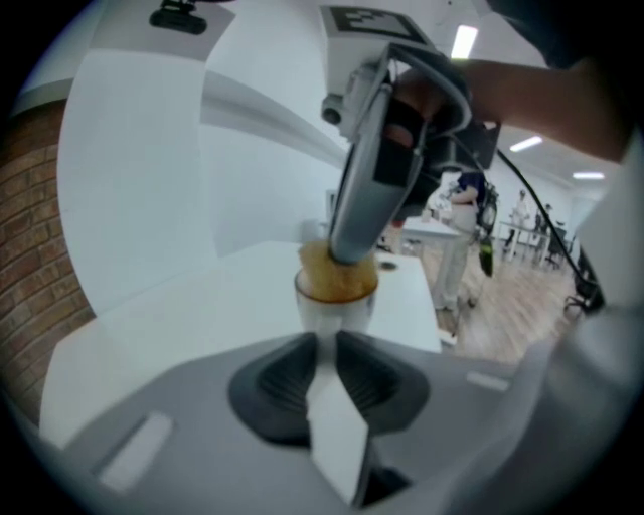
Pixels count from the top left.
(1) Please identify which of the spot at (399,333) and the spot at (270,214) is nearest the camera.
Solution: spot at (399,333)
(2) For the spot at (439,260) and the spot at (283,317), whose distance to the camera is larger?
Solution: spot at (439,260)
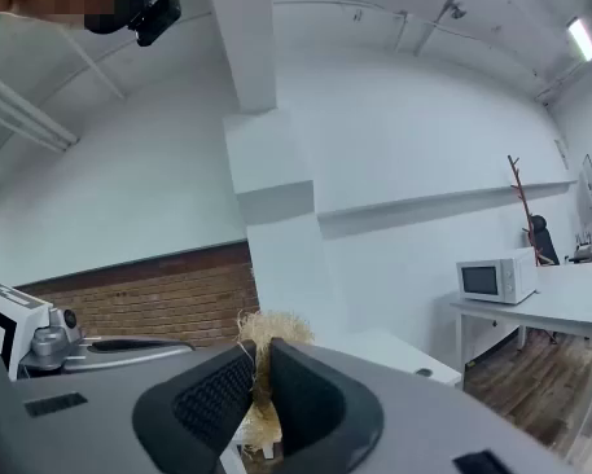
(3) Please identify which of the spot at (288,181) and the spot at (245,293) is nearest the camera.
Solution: spot at (288,181)
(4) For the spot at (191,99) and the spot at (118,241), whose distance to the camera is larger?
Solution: spot at (191,99)
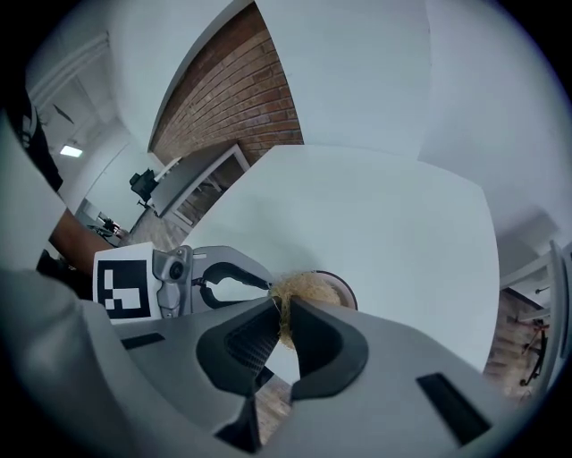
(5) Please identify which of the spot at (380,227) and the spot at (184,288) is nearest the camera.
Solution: spot at (184,288)
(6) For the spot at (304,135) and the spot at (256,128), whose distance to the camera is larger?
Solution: spot at (256,128)
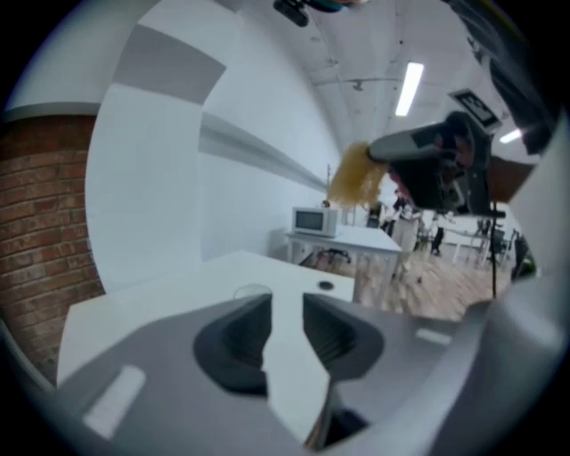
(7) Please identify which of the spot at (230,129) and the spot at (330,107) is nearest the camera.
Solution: spot at (230,129)
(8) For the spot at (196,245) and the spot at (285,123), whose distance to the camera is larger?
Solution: spot at (285,123)
